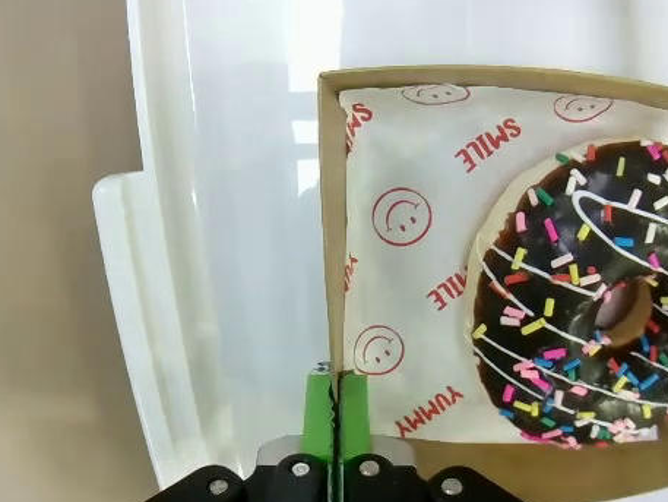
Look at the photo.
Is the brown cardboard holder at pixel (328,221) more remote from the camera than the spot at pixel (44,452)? no
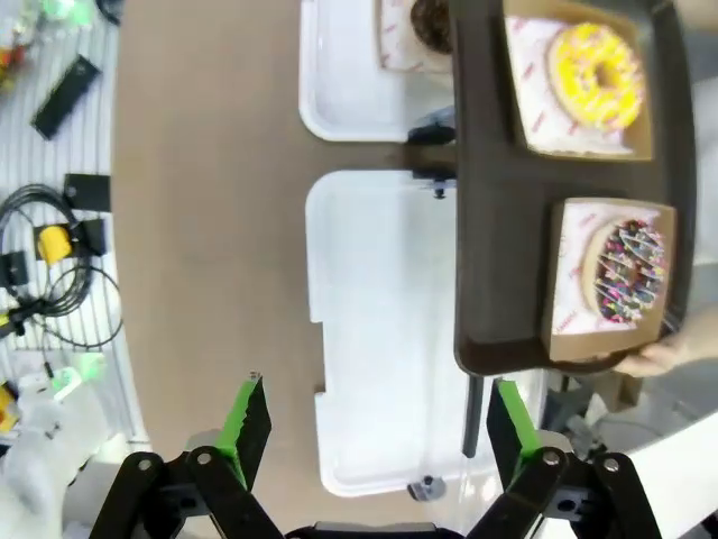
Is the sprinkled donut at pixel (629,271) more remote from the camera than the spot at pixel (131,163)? no
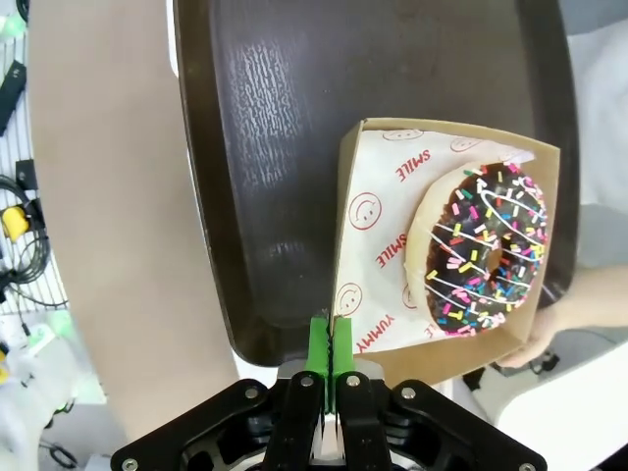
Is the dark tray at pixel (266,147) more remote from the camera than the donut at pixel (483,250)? yes
